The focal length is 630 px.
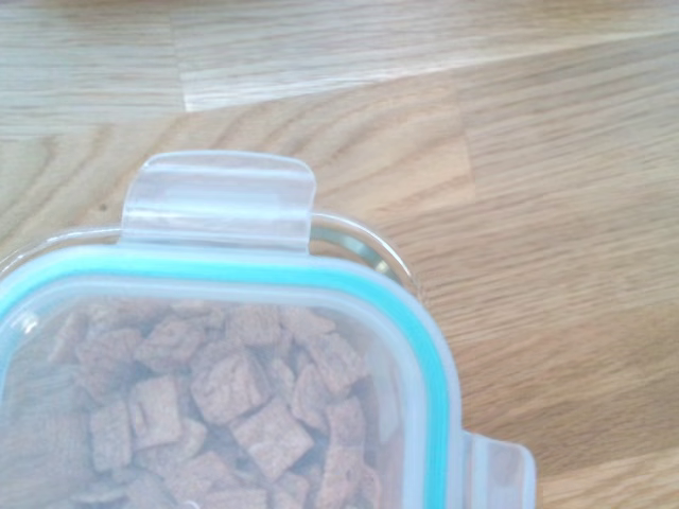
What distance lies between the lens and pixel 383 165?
0.237m

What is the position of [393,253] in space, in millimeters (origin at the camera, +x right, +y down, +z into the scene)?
(17, -2, 234)

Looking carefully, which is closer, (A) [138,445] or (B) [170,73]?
(A) [138,445]

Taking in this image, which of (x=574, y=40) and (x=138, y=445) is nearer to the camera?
(x=138, y=445)

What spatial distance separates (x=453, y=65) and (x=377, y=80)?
0.030m

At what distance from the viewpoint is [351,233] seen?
23.3 centimetres

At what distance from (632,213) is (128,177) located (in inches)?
7.36

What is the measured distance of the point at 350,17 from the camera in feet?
0.793

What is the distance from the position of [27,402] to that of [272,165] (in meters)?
0.113

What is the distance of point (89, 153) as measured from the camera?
23.1 cm

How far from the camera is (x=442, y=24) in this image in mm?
244

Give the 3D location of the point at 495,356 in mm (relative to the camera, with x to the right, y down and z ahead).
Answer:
(54, 36, 233)

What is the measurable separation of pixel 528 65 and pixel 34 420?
0.213 meters

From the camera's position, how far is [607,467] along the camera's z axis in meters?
0.231

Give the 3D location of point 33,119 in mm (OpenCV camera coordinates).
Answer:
(-113, -50, 231)

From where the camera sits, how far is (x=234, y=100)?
236 millimetres

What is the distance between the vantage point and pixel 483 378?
0.231 meters

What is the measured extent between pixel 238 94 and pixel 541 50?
11.7 cm

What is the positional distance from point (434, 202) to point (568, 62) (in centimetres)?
7.5

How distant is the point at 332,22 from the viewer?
241 millimetres
